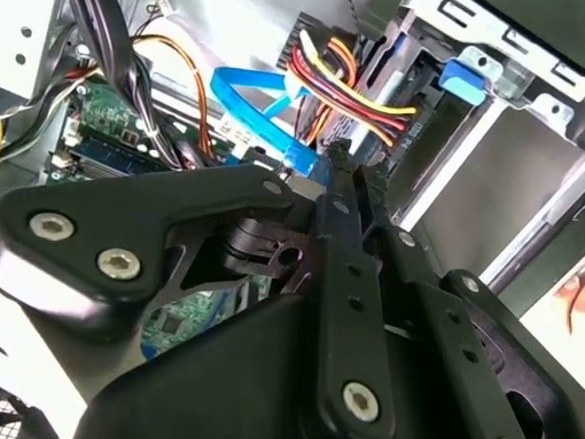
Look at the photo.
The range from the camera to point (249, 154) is 29 cm.
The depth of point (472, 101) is 16 cm.
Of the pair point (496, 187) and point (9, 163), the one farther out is point (9, 163).
